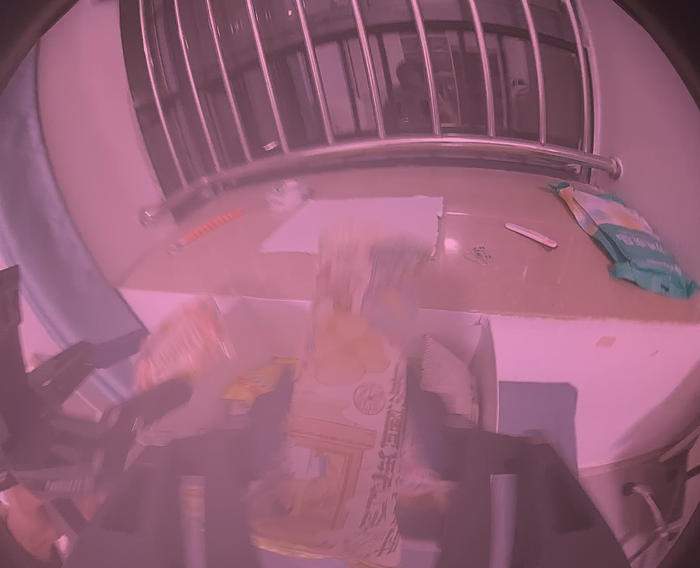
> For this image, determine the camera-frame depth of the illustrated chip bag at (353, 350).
8.9 centimetres
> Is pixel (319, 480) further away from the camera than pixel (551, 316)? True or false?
false
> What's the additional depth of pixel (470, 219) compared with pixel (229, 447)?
31.2 centimetres
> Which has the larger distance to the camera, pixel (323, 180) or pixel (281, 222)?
pixel (323, 180)
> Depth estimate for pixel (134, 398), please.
9.5 centimetres
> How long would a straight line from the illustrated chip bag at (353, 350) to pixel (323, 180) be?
67.1 centimetres
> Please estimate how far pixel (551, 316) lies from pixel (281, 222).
45.5 centimetres
